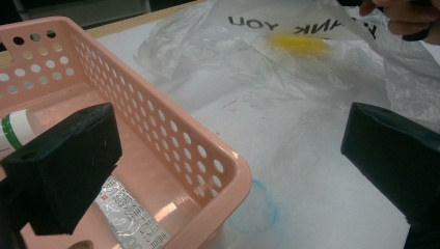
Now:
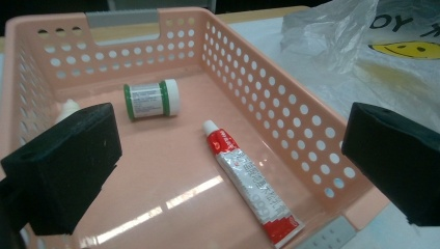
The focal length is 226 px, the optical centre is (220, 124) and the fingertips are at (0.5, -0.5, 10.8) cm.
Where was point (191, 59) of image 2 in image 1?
[74, 77]
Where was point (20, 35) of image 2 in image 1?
out of view
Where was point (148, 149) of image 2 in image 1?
out of view
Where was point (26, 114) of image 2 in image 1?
out of view
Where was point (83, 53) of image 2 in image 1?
out of view
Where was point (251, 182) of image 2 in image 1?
[122, 215]
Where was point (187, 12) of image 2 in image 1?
[40, 25]
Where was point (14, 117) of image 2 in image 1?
out of view
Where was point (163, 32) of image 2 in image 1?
[16, 53]
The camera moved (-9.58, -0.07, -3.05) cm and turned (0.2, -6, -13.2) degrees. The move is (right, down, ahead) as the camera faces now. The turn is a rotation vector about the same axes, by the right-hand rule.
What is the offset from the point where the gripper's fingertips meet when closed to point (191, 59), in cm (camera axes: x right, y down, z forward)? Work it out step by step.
Same point in image 1: (74, 77)
Lens distortion: small
Without the rotation = (74, 77) rotated by (-0.2, 6, 13.2) degrees = (119, 53)
Shift in x = 119 − 191 = -72 px
Pixels from centre = 119 − 220 = -101 px
Depth = (focal length × move right − pixels from centre × move ahead) / shift = (226 × (-9.58) − (-101) × (-3.05)) / (-72) = (-2165.08 − 308.05) / (-72) = -2473.13 / (-72) = 34.3 cm
Right of the camera = (x − centre x) × depth / focal length = (191 − 220) × 34.3 / 226 = -4.4 cm
Down from the camera = (y − centre y) × depth / focal length = (59 − 124) × 34.3 / 226 = -9.9 cm
From the fingertips = (right, down, depth) − fingertips = (-4.4, -9.9, 34.3) − (0.5, -0.5, 10.8) = (-4.9, -9.4, 23.5) cm
Would the fingertips close on that exact spot? no
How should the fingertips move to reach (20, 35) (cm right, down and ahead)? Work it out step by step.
Same point in image 1: out of view, so can't triangulate
Estimated depth ≈ 20.9 cm
Right of the camera ≈ -18.7 cm
Down from the camera ≈ -8.3 cm
From the fingertips = (right, down, depth) − fingertips = (-18.7, -8.3, 20.9) − (0.5, -0.5, 10.8) = (-19.2, -7.8, 10.1) cm
Would the fingertips close on that exact spot? no
